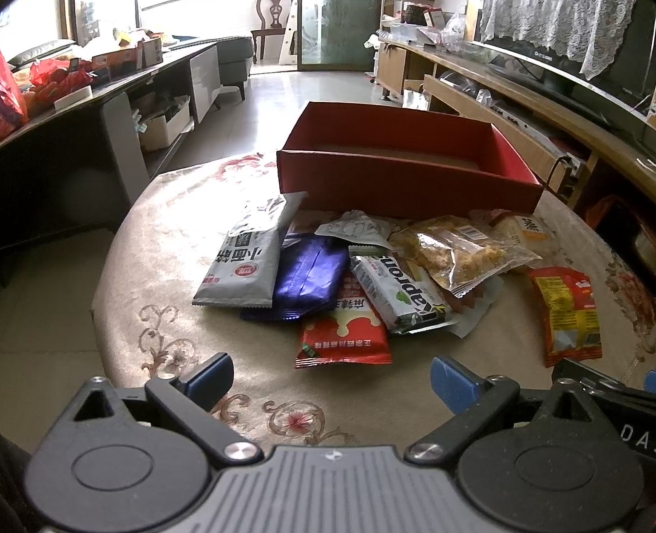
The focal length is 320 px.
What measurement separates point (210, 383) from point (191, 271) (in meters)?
0.18

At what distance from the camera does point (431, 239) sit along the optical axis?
0.25 meters

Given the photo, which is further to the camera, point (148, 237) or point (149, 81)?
point (149, 81)

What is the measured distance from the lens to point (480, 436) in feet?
0.21

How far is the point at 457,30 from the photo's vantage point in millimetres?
899

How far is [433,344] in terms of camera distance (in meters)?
0.23

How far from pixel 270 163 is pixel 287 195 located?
0.14 metres

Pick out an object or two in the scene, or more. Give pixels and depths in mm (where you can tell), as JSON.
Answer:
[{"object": "red sachet", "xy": [342, 337], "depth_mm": 203}, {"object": "green-white bar", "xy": [398, 295], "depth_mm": 212}, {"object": "red box", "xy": [407, 188], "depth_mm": 304}, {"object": "tabletop", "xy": [168, 226], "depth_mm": 320}, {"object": "clear bag", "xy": [462, 252]}]

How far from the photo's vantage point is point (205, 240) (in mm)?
303

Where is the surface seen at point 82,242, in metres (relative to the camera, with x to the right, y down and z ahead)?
(-0.606, -0.068, 0.611)

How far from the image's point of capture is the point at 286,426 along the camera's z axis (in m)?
0.18

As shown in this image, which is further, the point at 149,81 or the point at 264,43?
the point at 264,43

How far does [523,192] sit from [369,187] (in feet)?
0.55

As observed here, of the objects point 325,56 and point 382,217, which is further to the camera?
point 325,56

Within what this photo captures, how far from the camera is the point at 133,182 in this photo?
55.4cm

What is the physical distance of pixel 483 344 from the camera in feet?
0.74

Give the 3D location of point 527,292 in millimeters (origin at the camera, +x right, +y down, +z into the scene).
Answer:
(195, 23, 265)

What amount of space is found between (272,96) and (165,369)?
1.86m
